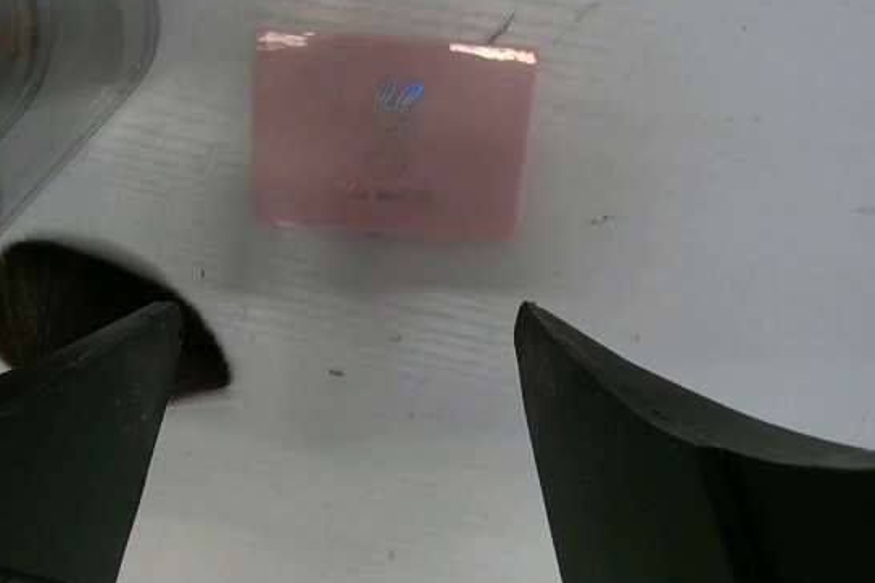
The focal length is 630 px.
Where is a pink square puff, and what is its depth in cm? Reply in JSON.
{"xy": [384, 132], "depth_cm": 16.9}
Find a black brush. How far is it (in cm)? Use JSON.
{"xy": [34, 297], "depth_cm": 18.6}
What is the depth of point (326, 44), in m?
0.165
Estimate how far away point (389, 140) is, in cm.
16.9
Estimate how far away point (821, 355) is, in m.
0.194
